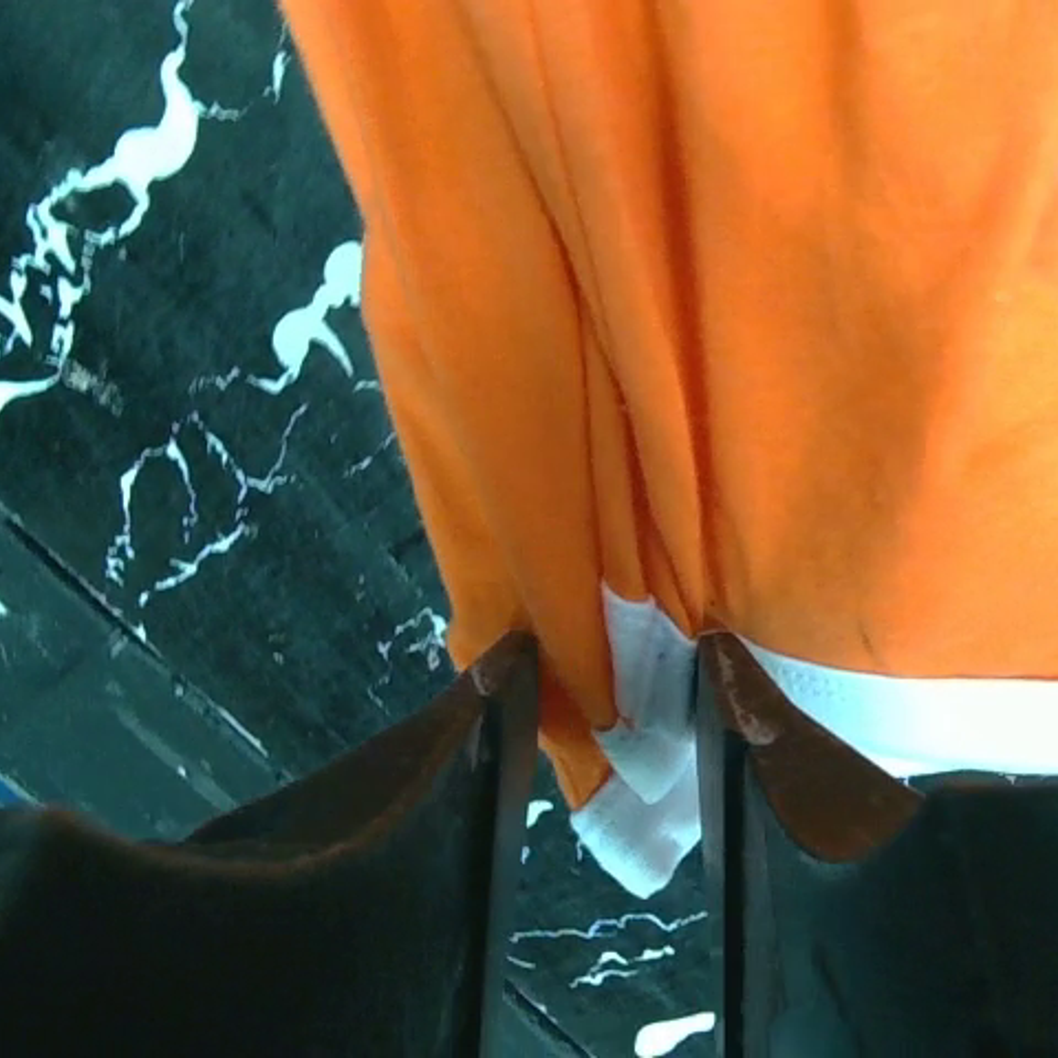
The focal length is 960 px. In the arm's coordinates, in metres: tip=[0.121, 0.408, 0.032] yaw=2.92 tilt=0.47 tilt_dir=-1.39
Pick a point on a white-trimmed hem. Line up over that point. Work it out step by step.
White-trimmed hem: at (653, 739)
Going straight down, the gripper lands at: (612, 651)
Gap right in the image ≈ 0.007 m
Gap up in the image ≈ -0.016 m
Image right, in the arm's axes = (cos(yaw), sin(yaw)) = (cos(2.92), sin(2.92)) = (-0.976, 0.220)
Image up, in the arm's axes = (-sin(yaw), cos(yaw)) = (-0.220, -0.976)
Move = gap right × image right + gap up × image up = 0.007 × (-0.976, 0.220) + (-0.016) × (-0.220, -0.976) = (-0.003, 0.017) m
Target = tip + move = (0.121, 0.408) + (-0.003, 0.017) = (0.118, 0.425) m
Distance to move = √((-0.003)² + 0.017²) = 0.017 m
Lined up before moving (within 0.02 m)? 0.017 < 0.02, so yes
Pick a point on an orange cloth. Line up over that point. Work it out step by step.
Orange cloth: at (787, 331)
Going straight down, the gripper lands at: (612, 651)
Gap right in the image ≈ 0.025 m
Gap up in the image ≈ 0.050 m
Image right, in the arm's axes = (cos(yaw), sin(yaw)) = (cos(2.92), sin(2.92)) = (-0.976, 0.220)
Image up, in the arm's axes = (-sin(yaw), cos(yaw)) = (-0.220, -0.976)
Move = gap right × image right + gap up × image up = 0.025 × (-0.976, 0.220) + 0.050 × (-0.220, -0.976) = (-0.035, -0.043) m
Target = tip + move = (0.121, 0.408) + (-0.035, -0.043) = (0.086, 0.365) m
Distance to move = √((-0.035)² + (-0.043)²) = 0.055 m
Lined up before moving (within 0.02 m)? 0.055 ≥ 0.02, so no
